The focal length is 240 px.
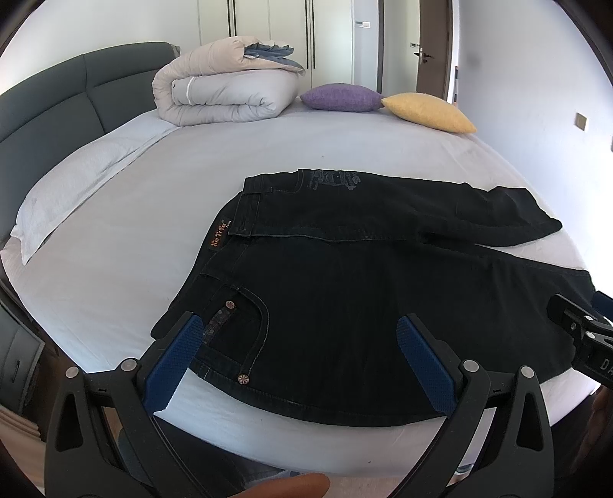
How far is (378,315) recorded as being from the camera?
24.2 centimetres

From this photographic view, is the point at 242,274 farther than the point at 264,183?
No

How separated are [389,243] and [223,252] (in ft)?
0.761

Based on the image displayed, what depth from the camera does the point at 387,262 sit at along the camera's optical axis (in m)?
0.294

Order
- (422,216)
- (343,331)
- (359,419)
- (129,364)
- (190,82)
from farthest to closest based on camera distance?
(190,82)
(422,216)
(343,331)
(359,419)
(129,364)

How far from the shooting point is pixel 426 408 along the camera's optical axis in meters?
0.167

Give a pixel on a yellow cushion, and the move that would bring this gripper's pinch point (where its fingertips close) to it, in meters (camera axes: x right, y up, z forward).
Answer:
(429, 111), offset (0.604, 0.679, 0.726)

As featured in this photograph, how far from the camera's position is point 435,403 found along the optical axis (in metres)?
0.071

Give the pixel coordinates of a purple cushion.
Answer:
(341, 98)

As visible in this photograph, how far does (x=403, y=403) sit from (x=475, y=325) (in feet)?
0.432

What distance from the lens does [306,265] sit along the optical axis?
0.297 meters

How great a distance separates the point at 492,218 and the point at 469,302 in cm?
23.3

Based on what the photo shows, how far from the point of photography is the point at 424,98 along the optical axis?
86.6 cm

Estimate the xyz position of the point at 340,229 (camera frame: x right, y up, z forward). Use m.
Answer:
(0.057, 0.028, 0.340)

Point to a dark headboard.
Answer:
(50, 104)

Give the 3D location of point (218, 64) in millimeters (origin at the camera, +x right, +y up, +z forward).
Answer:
(-384, 860, 811)

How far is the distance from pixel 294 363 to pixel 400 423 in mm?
120

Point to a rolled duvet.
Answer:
[226,92]

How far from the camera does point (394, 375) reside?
19.3 cm

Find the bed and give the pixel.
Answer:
(153, 215)

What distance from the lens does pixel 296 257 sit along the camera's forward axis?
0.307 m

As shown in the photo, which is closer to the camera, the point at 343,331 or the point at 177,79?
the point at 343,331
